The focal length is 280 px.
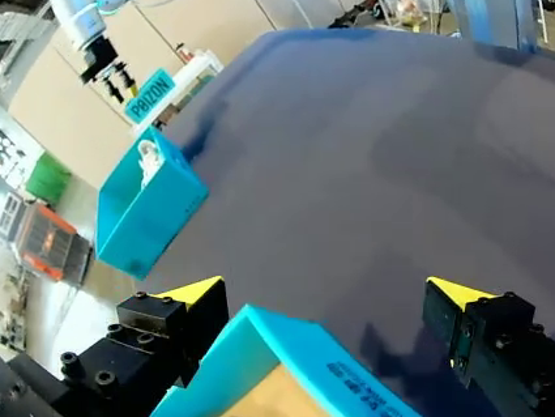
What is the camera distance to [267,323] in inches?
9.44

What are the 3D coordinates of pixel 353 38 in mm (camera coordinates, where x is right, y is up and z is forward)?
(204, 489, 666)

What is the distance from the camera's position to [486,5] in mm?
466

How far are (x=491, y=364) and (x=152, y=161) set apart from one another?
786 mm

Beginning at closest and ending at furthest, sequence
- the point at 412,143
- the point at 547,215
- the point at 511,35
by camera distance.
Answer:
the point at 547,215 → the point at 412,143 → the point at 511,35

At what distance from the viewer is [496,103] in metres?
0.325

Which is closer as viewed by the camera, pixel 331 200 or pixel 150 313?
pixel 150 313

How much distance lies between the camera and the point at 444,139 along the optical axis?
0.363 metres

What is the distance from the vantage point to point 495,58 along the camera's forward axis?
1.171 feet

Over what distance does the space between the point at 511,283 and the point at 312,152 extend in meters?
0.404

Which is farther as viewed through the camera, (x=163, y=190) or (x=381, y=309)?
(x=163, y=190)

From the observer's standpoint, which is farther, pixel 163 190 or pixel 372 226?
pixel 163 190

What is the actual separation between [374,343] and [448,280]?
0.118m

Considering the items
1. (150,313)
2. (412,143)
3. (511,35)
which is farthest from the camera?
(511,35)

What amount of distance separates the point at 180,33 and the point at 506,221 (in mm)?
2458

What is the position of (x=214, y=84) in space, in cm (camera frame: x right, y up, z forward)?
(-28.3, 51.3, 107.1)

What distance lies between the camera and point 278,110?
66.0cm

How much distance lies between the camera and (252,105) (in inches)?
29.83

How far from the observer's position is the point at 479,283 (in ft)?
0.819

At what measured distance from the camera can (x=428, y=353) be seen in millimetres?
250

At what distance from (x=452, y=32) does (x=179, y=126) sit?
207.5cm

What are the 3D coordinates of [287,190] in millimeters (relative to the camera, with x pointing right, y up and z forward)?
(19, 33, 504)

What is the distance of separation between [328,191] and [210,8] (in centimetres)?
220.7
